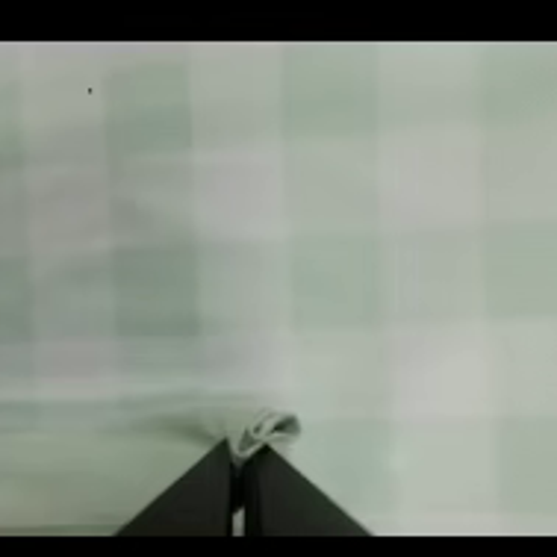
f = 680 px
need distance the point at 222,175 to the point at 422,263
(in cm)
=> 9.4
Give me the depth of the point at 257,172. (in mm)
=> 298
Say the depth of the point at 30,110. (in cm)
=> 31.1
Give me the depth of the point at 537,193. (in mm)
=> 284
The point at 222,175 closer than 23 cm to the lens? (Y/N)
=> N
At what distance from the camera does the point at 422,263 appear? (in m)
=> 0.288
